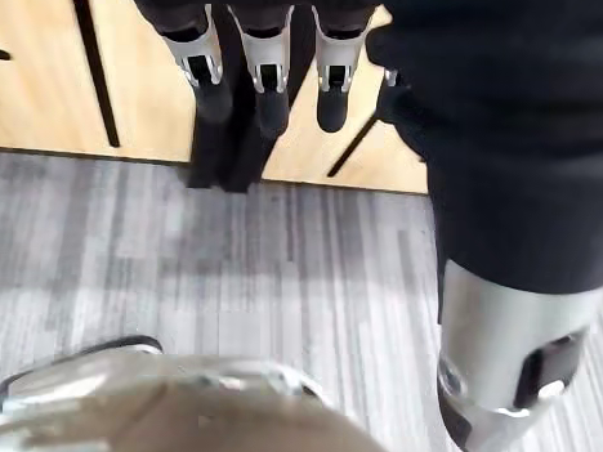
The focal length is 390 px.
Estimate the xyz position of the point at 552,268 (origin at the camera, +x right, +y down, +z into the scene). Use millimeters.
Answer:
(43, 7, 66)

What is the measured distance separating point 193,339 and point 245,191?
0.28 meters

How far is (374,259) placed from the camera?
76.3cm

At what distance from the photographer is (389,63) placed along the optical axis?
0.241ft

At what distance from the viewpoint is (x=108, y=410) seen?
0.543 ft

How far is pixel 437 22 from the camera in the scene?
5.9 cm

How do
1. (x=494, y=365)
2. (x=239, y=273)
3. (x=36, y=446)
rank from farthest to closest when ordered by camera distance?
(x=239, y=273)
(x=36, y=446)
(x=494, y=365)

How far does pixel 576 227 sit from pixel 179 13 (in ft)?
0.33

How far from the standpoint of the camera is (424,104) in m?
0.07

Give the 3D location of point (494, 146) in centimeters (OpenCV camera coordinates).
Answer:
(3.1, -1.3, 6.2)

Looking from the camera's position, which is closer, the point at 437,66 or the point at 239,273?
the point at 437,66

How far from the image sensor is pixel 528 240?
6.5 centimetres

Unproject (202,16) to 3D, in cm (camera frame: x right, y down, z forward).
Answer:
(-2.8, -6.0, 11.1)

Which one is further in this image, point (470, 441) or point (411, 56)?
point (470, 441)

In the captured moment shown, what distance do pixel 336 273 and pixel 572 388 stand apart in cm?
54.9

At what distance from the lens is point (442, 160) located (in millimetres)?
70

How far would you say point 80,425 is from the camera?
0.16m

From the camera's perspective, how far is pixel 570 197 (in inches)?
2.35

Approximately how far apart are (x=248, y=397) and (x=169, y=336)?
1.564 feet

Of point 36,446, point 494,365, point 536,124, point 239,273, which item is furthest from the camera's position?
point 239,273

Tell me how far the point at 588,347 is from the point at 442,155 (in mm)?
997

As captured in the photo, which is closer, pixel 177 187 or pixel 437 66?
pixel 437 66

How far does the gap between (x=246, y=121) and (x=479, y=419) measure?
1.736 ft
